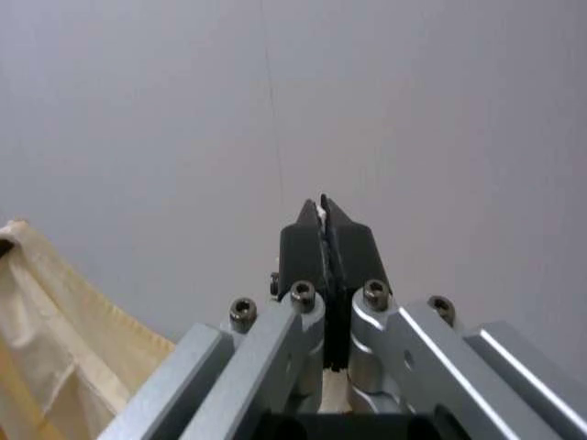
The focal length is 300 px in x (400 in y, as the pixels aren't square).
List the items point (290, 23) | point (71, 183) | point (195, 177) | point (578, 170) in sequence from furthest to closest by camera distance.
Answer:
point (71, 183) → point (195, 177) → point (290, 23) → point (578, 170)

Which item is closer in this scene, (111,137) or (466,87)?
(466,87)

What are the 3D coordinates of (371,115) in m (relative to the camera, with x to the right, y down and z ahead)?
(0.151, -0.152, 0.560)

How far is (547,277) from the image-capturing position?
0.487m

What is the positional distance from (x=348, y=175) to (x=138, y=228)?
68.7 centimetres

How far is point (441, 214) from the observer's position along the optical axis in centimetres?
54.0

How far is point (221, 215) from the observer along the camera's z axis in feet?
2.531

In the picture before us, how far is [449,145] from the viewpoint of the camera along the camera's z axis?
512mm

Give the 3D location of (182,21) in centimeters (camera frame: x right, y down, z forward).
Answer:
(-25.7, -35.8, 70.2)

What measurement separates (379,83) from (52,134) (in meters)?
1.107

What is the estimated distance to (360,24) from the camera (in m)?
0.536

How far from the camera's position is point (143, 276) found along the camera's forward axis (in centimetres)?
96.6

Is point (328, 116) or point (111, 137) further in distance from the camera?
point (111, 137)

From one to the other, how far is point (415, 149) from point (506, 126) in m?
0.137

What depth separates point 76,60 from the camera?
89.8 centimetres

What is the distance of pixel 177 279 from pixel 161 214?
0.151 meters

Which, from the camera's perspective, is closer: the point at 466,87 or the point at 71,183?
the point at 466,87

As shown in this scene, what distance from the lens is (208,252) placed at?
819 millimetres

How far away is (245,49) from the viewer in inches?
25.46

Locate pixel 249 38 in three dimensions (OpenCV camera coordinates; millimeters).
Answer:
(-88, -297, 637)

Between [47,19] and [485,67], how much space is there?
1.191m

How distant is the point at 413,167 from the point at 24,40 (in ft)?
4.111

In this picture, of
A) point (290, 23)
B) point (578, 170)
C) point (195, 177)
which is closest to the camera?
point (578, 170)
